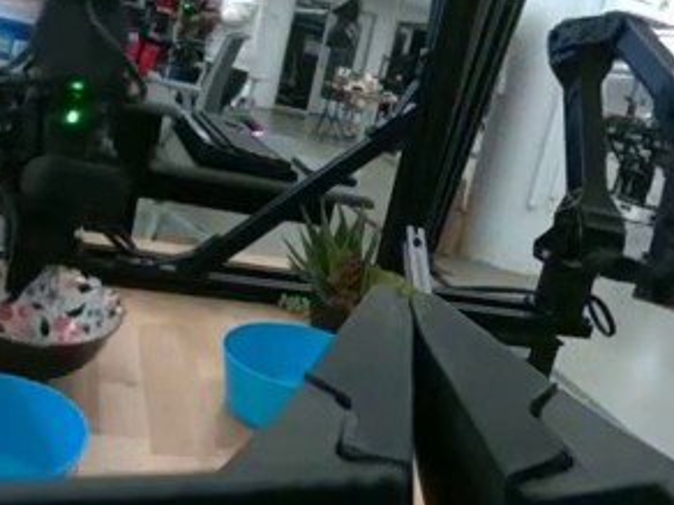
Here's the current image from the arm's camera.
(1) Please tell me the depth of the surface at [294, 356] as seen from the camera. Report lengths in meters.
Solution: 0.65
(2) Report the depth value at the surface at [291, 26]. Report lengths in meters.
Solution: 4.45
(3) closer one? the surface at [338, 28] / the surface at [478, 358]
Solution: surface at [478, 358]
